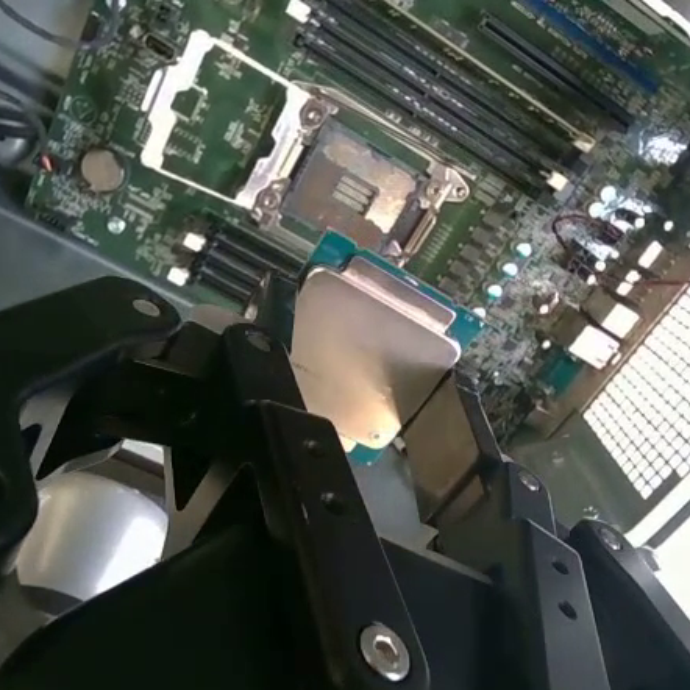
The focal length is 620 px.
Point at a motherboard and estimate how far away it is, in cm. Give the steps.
Pixel: (430, 131)
Opposite edges: (30, 190), (659, 190)
Size in pixels = 659 − 30 = 629 px
True size ≈ 32.5 cm
Distance = focal length × true size / size in pixels = 620 × 32.5 / 629 = 32.0 cm
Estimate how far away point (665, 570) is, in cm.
24.8
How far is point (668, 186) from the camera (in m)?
0.319
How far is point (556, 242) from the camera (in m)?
0.330
